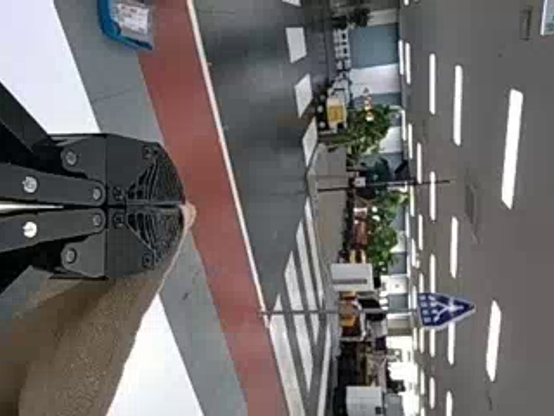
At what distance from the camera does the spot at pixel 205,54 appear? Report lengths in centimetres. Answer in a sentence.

The estimated depth of the spot at pixel 205,54 from the camera is 306 centimetres.

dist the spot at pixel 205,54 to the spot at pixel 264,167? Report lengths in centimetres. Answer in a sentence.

The spot at pixel 205,54 and the spot at pixel 264,167 sit about 160 centimetres from each other.

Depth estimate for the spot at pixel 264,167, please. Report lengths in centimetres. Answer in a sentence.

The camera is separated from the spot at pixel 264,167 by 440 centimetres.

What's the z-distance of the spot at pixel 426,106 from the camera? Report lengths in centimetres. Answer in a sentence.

The distance between the camera and the spot at pixel 426,106 comes out to 894 centimetres.

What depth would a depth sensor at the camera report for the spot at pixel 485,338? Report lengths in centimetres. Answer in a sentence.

In this image, the depth of the spot at pixel 485,338 is roughly 528 centimetres.

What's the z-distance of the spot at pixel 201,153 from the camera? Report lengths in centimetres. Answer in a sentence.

The distance between the lens and the spot at pixel 201,153 is 286 centimetres.

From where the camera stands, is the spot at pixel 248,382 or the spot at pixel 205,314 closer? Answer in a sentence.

Of the spot at pixel 248,382 and the spot at pixel 205,314, nearest the camera position is the spot at pixel 205,314.

